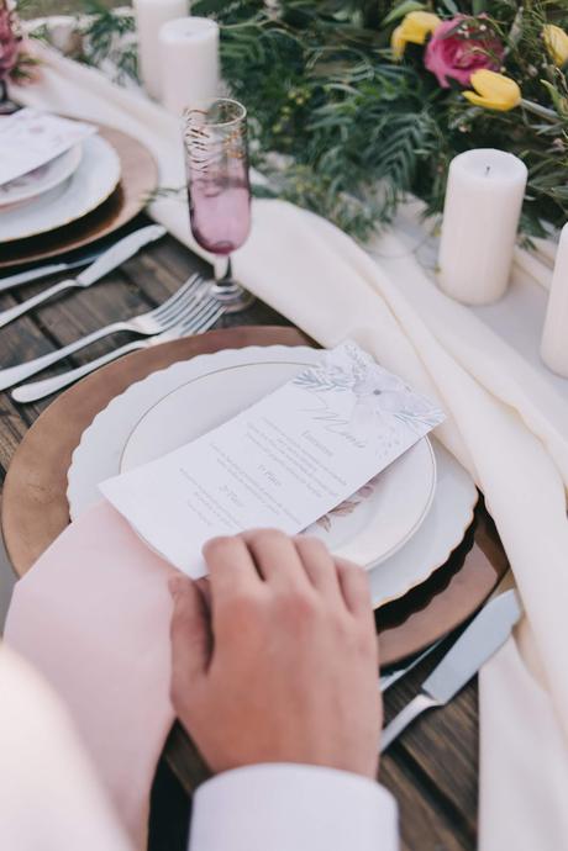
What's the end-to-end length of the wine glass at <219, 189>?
157 millimeters
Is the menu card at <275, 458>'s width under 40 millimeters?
no
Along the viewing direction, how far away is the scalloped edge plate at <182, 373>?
973 millimeters
